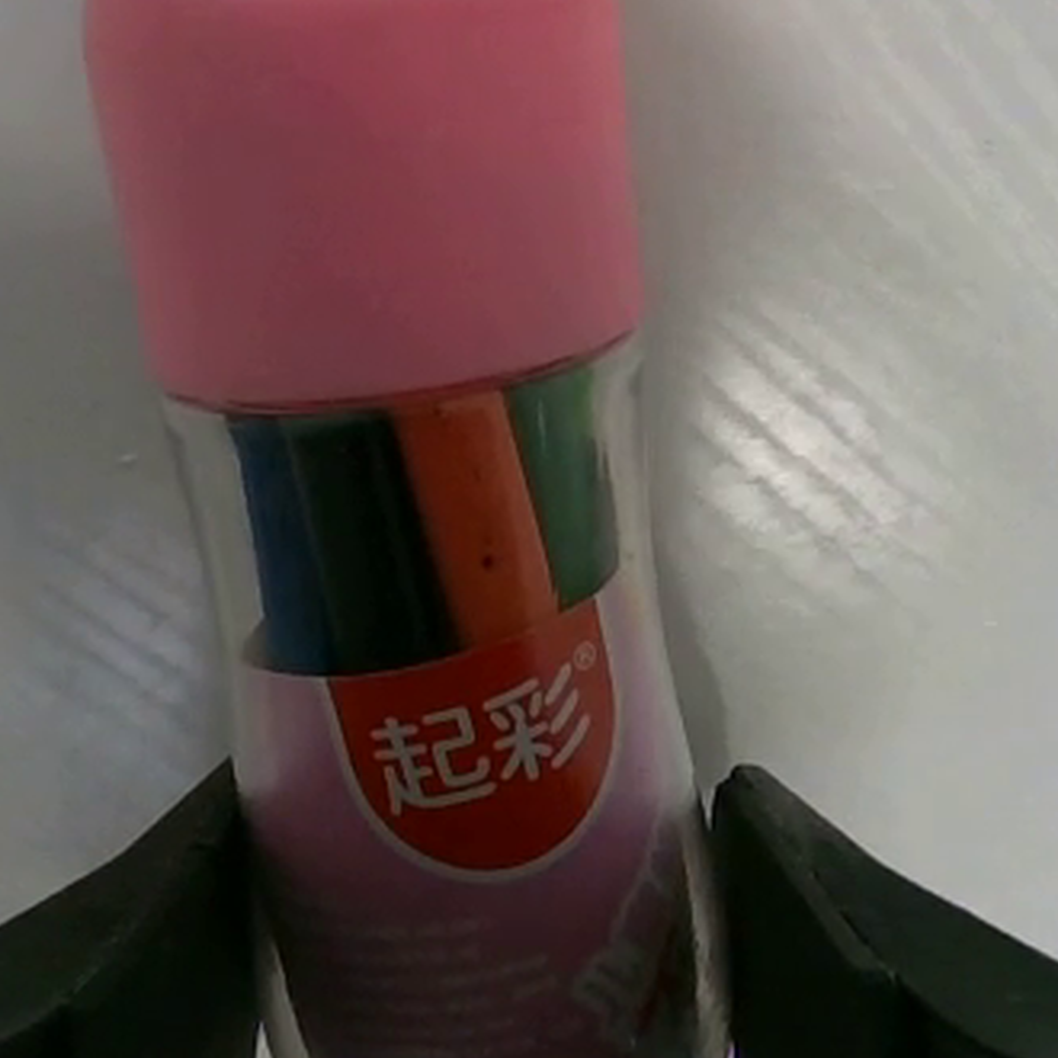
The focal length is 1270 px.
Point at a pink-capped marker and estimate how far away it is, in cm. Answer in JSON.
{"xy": [373, 177], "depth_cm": 9.4}
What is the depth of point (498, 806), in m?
0.107
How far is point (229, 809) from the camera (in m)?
0.125
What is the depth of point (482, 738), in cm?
10.6
